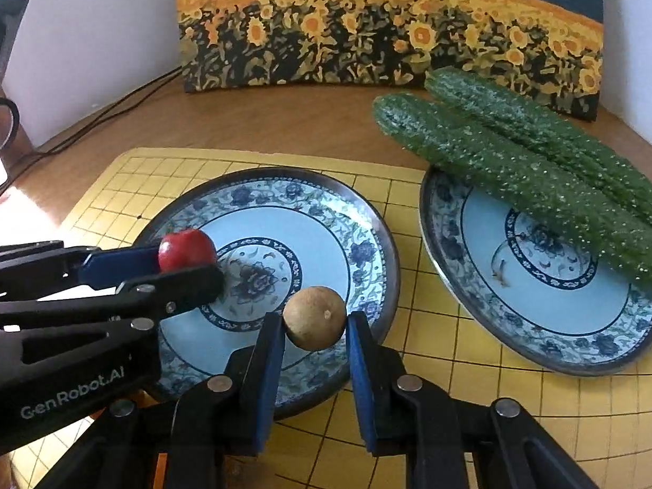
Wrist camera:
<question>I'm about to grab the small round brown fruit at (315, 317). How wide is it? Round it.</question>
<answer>Approximately 0.02 m.</answer>
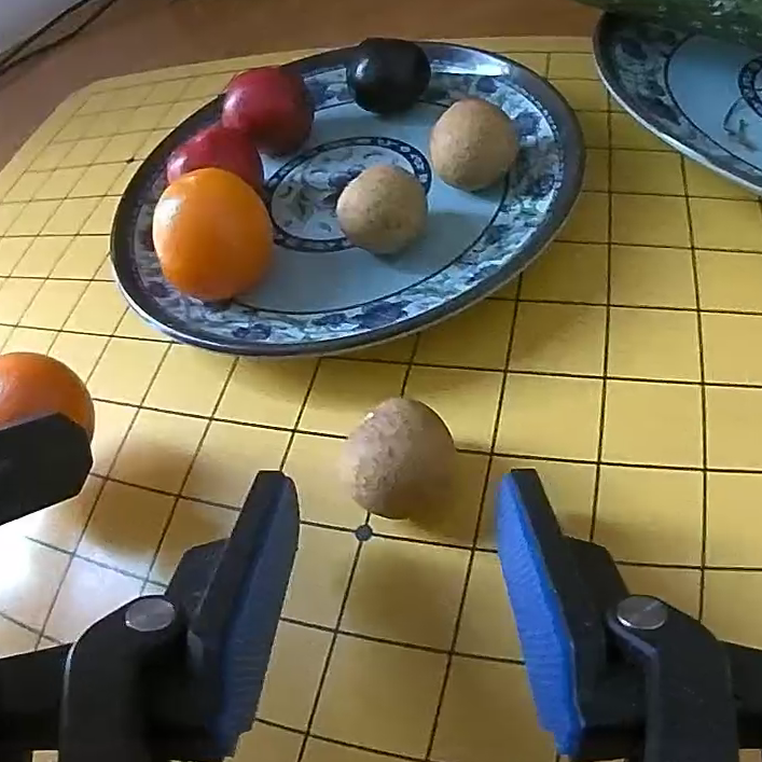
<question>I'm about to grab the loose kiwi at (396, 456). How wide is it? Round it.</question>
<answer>Approximately 0.02 m.</answer>
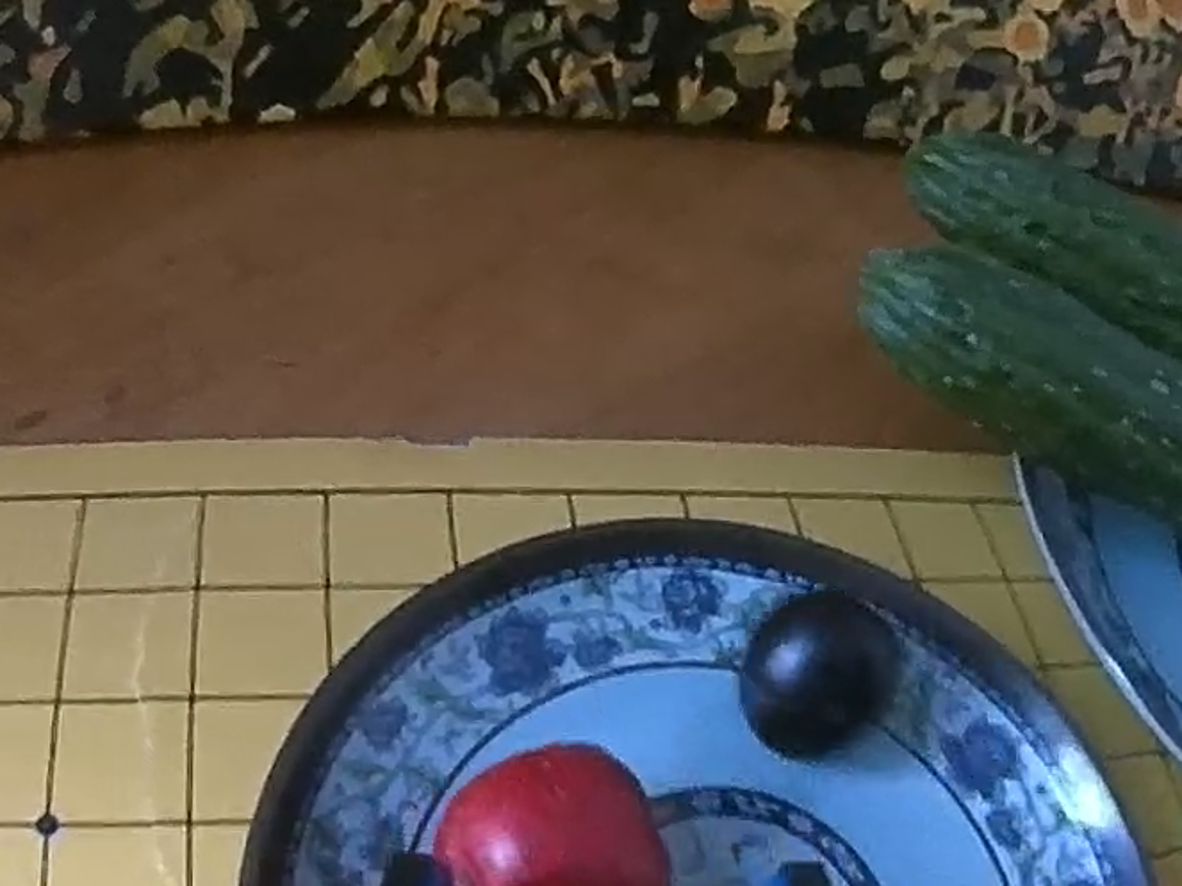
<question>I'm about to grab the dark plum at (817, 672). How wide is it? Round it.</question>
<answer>Approximately 0.03 m.</answer>
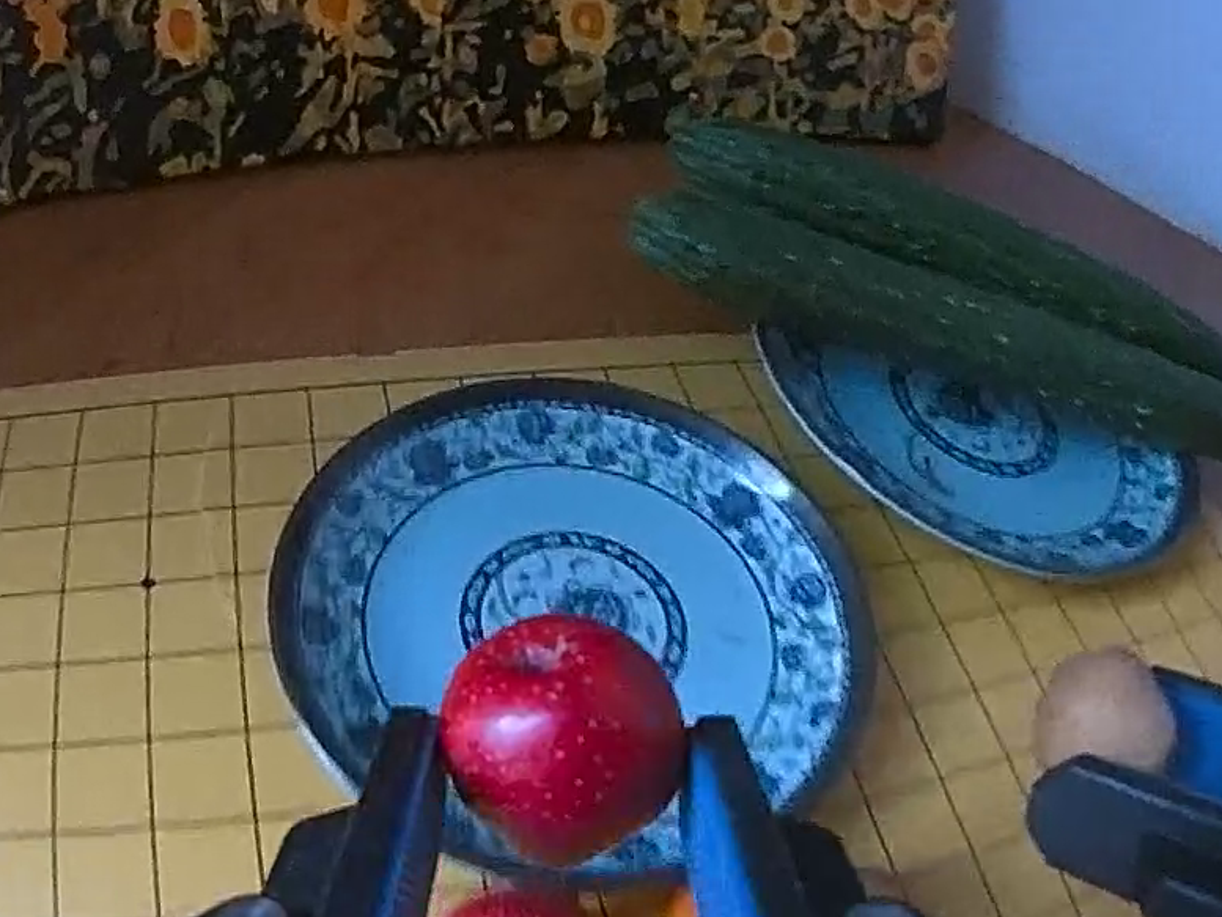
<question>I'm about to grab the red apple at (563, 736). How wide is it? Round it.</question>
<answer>Approximately 0.03 m.</answer>
